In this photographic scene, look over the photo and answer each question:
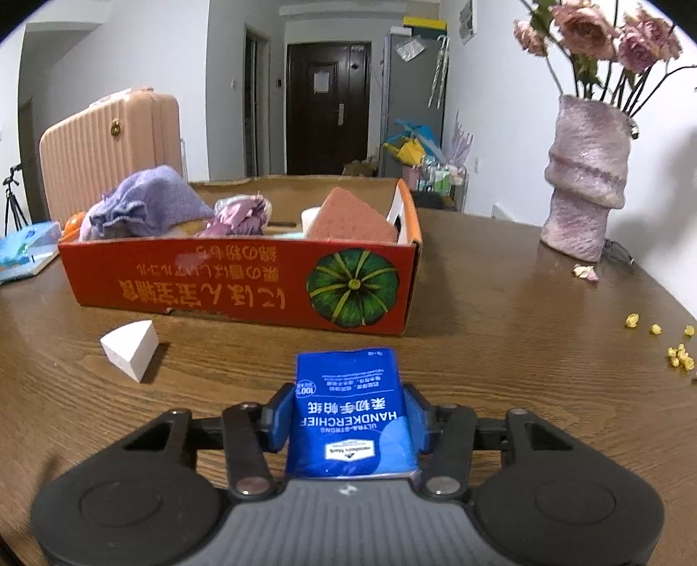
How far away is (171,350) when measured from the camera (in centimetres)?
20.6

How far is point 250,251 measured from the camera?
0.198 m

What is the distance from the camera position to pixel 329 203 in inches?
10.12

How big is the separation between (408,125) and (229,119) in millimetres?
1708

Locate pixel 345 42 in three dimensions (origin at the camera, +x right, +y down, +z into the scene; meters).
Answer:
(-0.060, -3.762, 3.307)

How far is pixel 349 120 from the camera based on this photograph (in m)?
4.022

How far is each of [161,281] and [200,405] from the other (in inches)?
4.30

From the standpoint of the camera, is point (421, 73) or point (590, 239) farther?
point (421, 73)

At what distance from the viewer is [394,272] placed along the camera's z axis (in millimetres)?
198

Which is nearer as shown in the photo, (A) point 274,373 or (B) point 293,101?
(A) point 274,373

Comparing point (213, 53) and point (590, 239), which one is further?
point (213, 53)

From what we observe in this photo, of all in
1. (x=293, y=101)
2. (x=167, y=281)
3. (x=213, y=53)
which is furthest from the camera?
(x=293, y=101)

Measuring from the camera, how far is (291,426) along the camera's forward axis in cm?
12.1

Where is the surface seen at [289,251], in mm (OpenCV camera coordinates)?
(-37, -39, 195)

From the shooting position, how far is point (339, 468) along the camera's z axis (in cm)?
10.8

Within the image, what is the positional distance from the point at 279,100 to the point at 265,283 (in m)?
4.674

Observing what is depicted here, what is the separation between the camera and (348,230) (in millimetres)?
244

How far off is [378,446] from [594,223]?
0.458m

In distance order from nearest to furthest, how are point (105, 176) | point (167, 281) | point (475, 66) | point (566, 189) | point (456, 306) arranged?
1. point (167, 281)
2. point (456, 306)
3. point (566, 189)
4. point (105, 176)
5. point (475, 66)

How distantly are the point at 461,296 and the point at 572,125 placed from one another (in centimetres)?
31.8

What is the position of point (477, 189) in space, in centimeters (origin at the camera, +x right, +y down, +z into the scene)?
(69.3, -67.8, 156.7)

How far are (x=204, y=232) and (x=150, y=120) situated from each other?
1.128ft

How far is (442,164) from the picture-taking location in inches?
69.01
